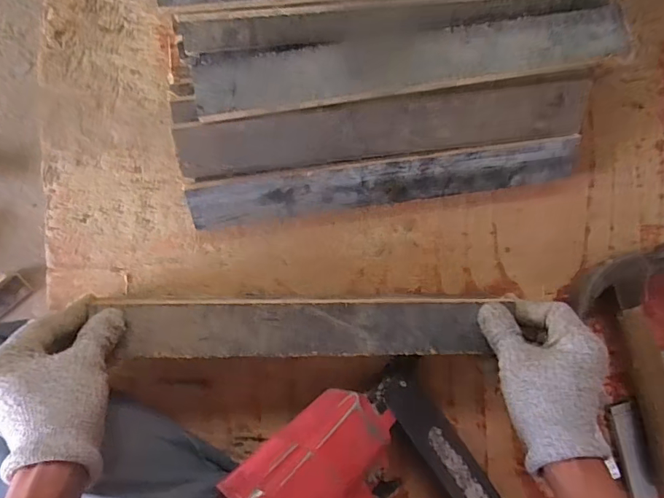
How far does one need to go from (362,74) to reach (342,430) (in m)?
0.29

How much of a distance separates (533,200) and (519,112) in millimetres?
98

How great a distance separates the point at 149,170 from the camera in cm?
44.9

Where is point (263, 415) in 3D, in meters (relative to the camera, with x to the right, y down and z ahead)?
(-0.071, 0.170, 0.467)

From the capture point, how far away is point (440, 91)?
399 millimetres

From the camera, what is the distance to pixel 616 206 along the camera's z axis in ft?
1.57

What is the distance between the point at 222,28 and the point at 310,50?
76 mm

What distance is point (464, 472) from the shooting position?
446mm

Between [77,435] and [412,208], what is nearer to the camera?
[77,435]

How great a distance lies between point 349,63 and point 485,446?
396 mm

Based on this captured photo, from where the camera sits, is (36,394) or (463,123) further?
(463,123)

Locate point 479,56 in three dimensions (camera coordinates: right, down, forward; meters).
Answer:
(0.122, -0.160, 0.391)

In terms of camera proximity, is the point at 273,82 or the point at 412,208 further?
the point at 412,208

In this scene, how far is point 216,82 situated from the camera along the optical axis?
0.38m

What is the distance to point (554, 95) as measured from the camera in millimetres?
412

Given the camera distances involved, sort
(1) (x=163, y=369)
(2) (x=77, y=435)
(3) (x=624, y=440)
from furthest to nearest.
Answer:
(3) (x=624, y=440) → (1) (x=163, y=369) → (2) (x=77, y=435)

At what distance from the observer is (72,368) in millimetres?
325

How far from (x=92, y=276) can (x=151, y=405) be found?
0.461ft

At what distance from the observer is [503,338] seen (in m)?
0.39

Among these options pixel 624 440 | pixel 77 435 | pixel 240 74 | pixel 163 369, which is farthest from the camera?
pixel 624 440

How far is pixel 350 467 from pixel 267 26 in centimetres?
36.9

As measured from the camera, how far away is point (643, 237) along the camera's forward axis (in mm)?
485

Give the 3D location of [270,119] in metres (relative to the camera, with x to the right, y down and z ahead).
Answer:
(-0.053, -0.109, 0.389)
